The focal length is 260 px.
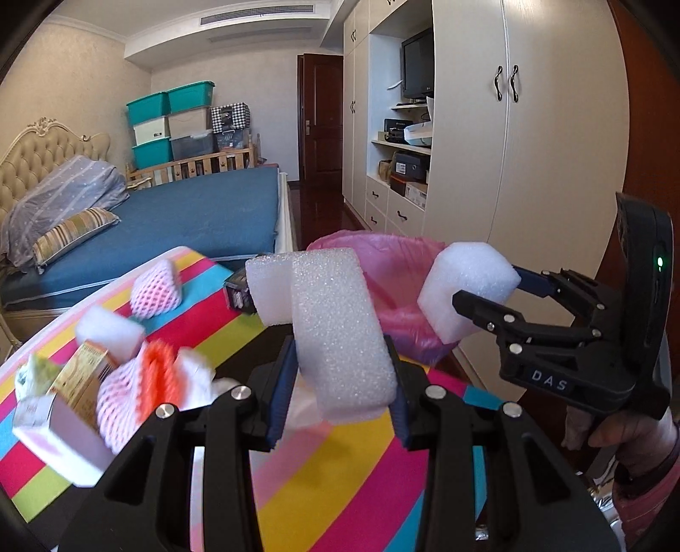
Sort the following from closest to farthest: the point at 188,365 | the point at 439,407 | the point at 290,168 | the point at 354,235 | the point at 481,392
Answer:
the point at 439,407, the point at 188,365, the point at 481,392, the point at 354,235, the point at 290,168

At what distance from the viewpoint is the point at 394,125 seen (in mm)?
1740

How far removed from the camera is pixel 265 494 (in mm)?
133

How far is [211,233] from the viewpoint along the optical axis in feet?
2.684

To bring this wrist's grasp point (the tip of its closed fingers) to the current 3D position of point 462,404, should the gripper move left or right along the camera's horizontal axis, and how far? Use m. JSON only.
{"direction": "right", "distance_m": 0.038}

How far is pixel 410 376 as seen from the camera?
87 mm

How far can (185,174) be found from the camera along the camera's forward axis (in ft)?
8.660

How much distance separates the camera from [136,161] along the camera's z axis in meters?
2.353

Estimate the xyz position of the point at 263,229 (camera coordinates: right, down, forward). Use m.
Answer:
(-0.269, -0.176, 0.892)

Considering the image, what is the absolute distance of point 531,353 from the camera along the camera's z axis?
9.9 cm

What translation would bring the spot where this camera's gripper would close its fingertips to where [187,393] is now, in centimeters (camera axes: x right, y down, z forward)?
(-9.7, 3.9, 0.5)

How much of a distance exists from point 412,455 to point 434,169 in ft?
3.749

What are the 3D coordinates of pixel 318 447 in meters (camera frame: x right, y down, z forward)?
(-0.016, 0.129, 0.171)

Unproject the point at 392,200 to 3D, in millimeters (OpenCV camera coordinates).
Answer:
(333, -491, 1565)

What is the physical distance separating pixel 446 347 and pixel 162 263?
361mm

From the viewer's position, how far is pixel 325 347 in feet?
0.341

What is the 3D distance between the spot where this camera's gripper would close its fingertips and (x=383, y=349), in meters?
0.034

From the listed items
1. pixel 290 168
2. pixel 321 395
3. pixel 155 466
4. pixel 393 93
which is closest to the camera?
pixel 155 466

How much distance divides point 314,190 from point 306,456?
3.861m

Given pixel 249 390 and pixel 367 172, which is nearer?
pixel 249 390

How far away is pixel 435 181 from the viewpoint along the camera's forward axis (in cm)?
106.1

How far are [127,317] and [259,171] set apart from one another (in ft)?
6.156

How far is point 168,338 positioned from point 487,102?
1011 mm

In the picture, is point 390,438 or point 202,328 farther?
point 202,328

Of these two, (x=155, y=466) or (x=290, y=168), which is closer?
(x=155, y=466)

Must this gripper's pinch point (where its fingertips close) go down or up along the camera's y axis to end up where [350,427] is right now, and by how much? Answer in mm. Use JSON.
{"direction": "down", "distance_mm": 85}

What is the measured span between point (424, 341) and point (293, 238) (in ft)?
2.982
